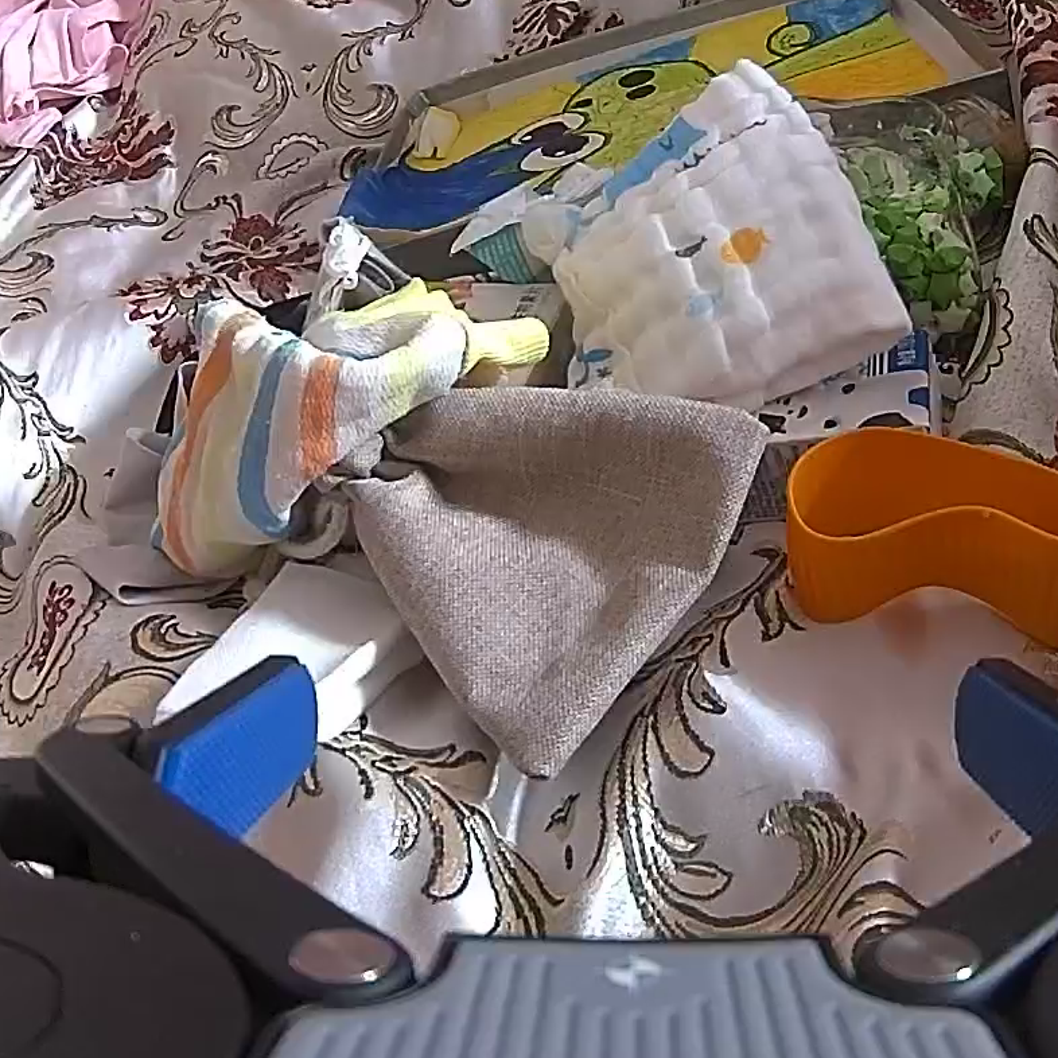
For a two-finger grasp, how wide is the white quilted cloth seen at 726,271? Around 10.9cm.
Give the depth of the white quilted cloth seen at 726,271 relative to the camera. Around 32.5cm.
